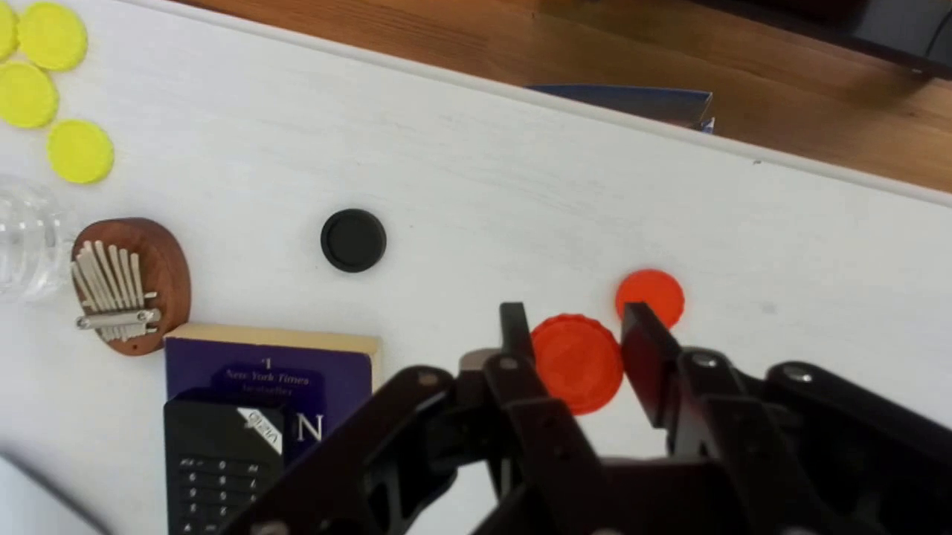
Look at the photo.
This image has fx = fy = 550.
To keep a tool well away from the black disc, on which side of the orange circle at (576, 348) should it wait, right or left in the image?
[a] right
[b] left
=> a
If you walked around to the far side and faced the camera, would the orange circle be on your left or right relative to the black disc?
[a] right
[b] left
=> b
